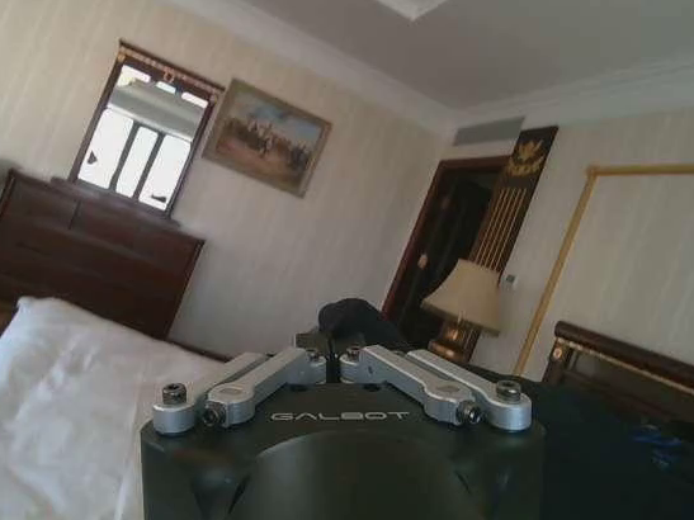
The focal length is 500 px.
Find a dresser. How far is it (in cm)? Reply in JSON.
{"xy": [62, 239], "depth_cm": 285.0}
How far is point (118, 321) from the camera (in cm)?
298.1
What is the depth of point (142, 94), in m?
3.31
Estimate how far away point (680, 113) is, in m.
2.19
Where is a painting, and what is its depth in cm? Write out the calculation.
Position in the image: (268, 140)
Edge pixels: (217, 117), (317, 158)
Size in the image = √((317 − 217)² + (158 − 117)²) = 108 px
Physical size ≈ 77.9 cm
Distance from the camera = focal length × physical size / size in the image = 500 × 77.9 / 108 = 360.6 cm
